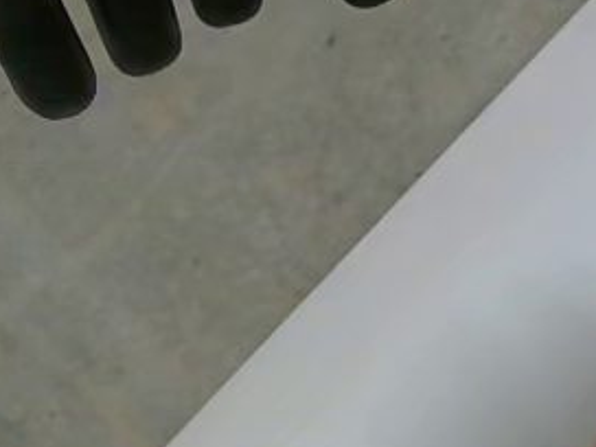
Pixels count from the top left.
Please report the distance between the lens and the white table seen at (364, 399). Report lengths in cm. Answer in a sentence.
The white table seen at (364, 399) sits 36.7 cm from the camera.
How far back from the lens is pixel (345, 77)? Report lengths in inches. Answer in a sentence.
Looking through the camera, pixel (345, 77) is about 20.9 in away.
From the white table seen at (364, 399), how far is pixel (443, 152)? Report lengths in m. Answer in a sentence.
The white table seen at (364, 399) and pixel (443, 152) are 0.224 m apart.
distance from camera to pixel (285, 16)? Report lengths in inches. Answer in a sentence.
Pixel (285, 16) appears at a camera distance of 20.5 in.
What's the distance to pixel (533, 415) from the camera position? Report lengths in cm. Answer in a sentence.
The depth of pixel (533, 415) is 26.3 cm.
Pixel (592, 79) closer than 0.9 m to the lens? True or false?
True.
